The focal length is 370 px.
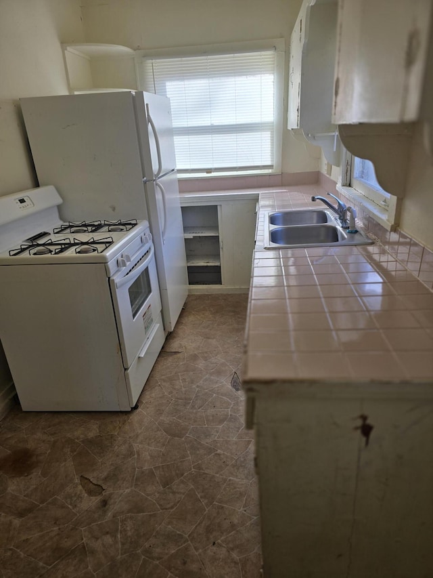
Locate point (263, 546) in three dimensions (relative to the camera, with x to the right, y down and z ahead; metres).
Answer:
(0.14, 0.77, 1.10)

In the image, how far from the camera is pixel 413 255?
1.40 meters

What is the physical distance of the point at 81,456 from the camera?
187cm

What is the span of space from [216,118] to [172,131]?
752 millimetres

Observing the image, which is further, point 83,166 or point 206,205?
point 206,205

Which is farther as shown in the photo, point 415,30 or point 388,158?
point 388,158

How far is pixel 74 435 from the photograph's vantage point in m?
2.01

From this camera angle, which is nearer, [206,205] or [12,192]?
[12,192]

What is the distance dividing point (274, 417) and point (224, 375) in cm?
152

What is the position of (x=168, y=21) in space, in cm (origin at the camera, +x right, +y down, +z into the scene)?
(-43, -239, 327)

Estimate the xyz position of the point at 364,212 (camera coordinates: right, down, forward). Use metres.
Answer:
(0.81, -0.42, 2.01)

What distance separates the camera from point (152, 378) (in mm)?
2455

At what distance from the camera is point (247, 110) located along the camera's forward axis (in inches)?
137

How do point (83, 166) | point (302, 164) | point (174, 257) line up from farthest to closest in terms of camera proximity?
point (302, 164)
point (174, 257)
point (83, 166)

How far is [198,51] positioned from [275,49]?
691mm

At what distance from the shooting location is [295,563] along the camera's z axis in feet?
3.67

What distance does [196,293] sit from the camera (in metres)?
3.72

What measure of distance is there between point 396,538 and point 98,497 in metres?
1.23

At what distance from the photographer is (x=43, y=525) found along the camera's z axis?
1536mm

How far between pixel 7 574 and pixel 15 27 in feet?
9.68

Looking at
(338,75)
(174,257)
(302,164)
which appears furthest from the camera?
(302,164)

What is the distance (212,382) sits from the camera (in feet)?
7.80

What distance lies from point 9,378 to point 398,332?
88.6 inches
